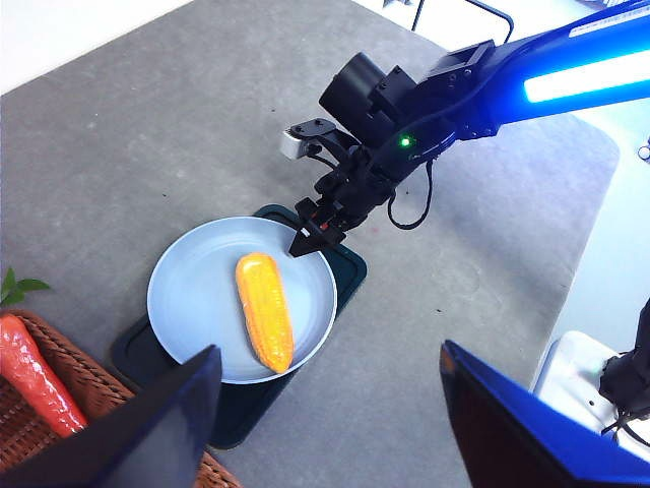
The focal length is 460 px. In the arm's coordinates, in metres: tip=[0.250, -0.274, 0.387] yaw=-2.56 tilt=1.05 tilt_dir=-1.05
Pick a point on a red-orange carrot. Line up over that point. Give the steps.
Red-orange carrot: pixel (36, 367)
Spot straight below the gripper: below the image
Error right in the image ≈ -0.226 m
Error up in the image ≈ 0.114 m
Image right, in the arm's axes = (cos(yaw), sin(yaw)) = (cos(-2.56), sin(-2.56)) = (-0.836, -0.549)
Image up, in the arm's axes = (-sin(yaw), cos(yaw)) = (0.549, -0.836)
Move = error right * image right + error up * image up = -0.226 * (-0.836, -0.549) + 0.114 * (0.549, -0.836) = (0.252, 0.029) m
Target = tip + move = (0.250, -0.274) + (0.252, 0.029) = (0.502, -0.245) m
Distance to move = sqrt(0.252^2 + 0.029^2) = 0.254 m
Already lined up (within 0.02 m)? 0.254 >= 0.02, so no
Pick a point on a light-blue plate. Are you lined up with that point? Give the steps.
Light-blue plate: pixel (188, 295)
Spot straight below the gripper: below the image
Error right in the image ≈ -0.130 m
Error up in the image ≈ 0.232 m
Image right, in the arm's axes = (cos(yaw), sin(yaw)) = (cos(-2.56), sin(-2.56)) = (-0.836, -0.549)
Image up, in the arm's axes = (-sin(yaw), cos(yaw)) = (0.549, -0.836)
Move = error right * image right + error up * image up = -0.130 * (-0.836, -0.549) + 0.232 * (0.549, -0.836) = (0.236, -0.123) m
Target = tip + move = (0.250, -0.274) + (0.236, -0.123) = (0.486, -0.397) m
Distance to move = sqrt(0.236^2 + (-0.123)^2) = 0.266 m
Lined up (within 0.02 m)? 0.266 >= 0.02, so no
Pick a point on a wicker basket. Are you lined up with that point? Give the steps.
Wicker basket: pixel (30, 428)
Spot straight below the gripper: below the image
Error right in the image ≈ -0.237 m
Error up in the image ≈ 0.079 m
Image right, in the arm's axes = (cos(yaw), sin(yaw)) = (cos(-2.56), sin(-2.56)) = (-0.836, -0.549)
Image up, in the arm's axes = (-sin(yaw), cos(yaw)) = (0.549, -0.836)
Move = error right * image right + error up * image up = -0.237 * (-0.836, -0.549) + 0.079 * (0.549, -0.836) = (0.242, 0.064) m
Target = tip + move = (0.250, -0.274) + (0.242, 0.064) = (0.492, -0.210) m
Distance to move = sqrt(0.242^2 + 0.064^2) = 0.250 m
Lined up (within 0.02 m)? 0.250 >= 0.02, so no
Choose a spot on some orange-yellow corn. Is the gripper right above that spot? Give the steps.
Orange-yellow corn: pixel (265, 310)
Spot straight below the gripper: below the image
Error right in the image ≈ -0.040 m
Error up in the image ≈ 0.198 m
Image right, in the arm's axes = (cos(yaw), sin(yaw)) = (cos(-2.56), sin(-2.56)) = (-0.836, -0.549)
Image up, in the arm's axes = (-sin(yaw), cos(yaw)) = (0.549, -0.836)
Move = error right * image right + error up * image up = -0.040 * (-0.836, -0.549) + 0.198 * (0.549, -0.836) = (0.142, -0.144) m
Target = tip + move = (0.250, -0.274) + (0.142, -0.144) = (0.392, -0.418) m
Distance to move = sqrt(0.142^2 + (-0.144)^2) = 0.202 m
Lined up (within 0.02 m)? 0.202 >= 0.02, so no
